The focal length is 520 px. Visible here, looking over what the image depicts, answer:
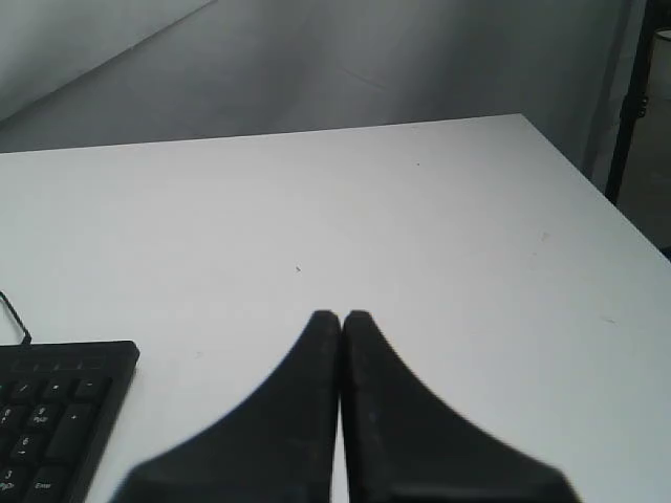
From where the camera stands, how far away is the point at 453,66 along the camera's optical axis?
926 mm

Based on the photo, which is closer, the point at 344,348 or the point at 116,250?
the point at 344,348

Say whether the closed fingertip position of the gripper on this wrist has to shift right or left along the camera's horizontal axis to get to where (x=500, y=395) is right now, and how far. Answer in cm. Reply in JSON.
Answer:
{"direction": "right", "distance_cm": 10.2}

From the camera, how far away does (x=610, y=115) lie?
1002 millimetres

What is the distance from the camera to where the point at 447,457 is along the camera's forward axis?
6.0 centimetres

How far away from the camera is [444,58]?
91.6 cm

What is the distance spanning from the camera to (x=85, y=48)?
2.822 feet

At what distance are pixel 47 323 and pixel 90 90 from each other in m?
0.63

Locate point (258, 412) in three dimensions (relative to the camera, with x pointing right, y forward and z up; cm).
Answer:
(-1.1, 7.2, -2.5)

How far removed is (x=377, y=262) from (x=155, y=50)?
0.65 metres

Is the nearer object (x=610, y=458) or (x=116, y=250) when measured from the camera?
(x=610, y=458)

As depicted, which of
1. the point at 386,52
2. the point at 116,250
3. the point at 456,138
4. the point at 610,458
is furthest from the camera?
the point at 386,52

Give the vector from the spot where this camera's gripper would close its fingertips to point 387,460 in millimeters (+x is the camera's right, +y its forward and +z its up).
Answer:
(4, -62, 8)

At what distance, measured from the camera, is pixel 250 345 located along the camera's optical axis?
36.9 cm

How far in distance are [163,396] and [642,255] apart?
391 mm

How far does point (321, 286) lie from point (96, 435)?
18.7cm

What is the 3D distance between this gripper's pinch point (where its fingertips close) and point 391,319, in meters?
0.27

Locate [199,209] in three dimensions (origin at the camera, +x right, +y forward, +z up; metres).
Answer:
(-0.138, 0.529, 0.022)

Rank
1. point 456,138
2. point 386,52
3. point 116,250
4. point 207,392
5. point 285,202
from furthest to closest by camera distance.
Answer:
point 386,52 → point 456,138 → point 285,202 → point 116,250 → point 207,392

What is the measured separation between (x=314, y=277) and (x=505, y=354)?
161 millimetres

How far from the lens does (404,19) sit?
87.4cm

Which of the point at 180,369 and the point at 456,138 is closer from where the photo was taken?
the point at 180,369

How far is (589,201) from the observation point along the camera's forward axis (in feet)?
1.67

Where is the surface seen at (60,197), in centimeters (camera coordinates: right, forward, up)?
(-29.5, 56.2, 3.5)

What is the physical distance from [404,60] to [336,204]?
0.49 meters

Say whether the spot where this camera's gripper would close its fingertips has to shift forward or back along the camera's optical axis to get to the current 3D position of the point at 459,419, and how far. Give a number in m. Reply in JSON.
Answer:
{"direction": "back", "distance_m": 0.048}

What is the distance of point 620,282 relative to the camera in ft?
1.34
